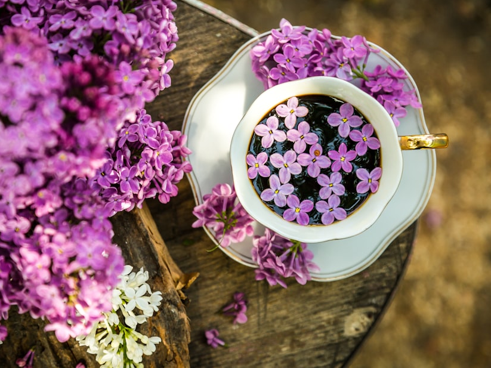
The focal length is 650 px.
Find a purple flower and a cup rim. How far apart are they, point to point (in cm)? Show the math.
Purple flower: pixel (281, 259), depth ≈ 36.9 cm
Cup rim: pixel (385, 158), depth ≈ 33.5 cm
Offset across the image ≈ 7.4 cm
Depth offset = 36.9 − 33.5 = 3.4 cm
Total distance = √(offset across the image² + depth offset²) = √(7.4² + 3.4²) = 8.1 cm
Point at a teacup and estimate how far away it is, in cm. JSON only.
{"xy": [366, 201], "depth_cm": 33.7}
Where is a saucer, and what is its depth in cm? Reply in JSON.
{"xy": [216, 166], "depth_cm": 37.9}
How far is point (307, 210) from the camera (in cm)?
34.3
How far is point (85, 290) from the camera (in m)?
0.28
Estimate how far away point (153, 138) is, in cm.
32.2
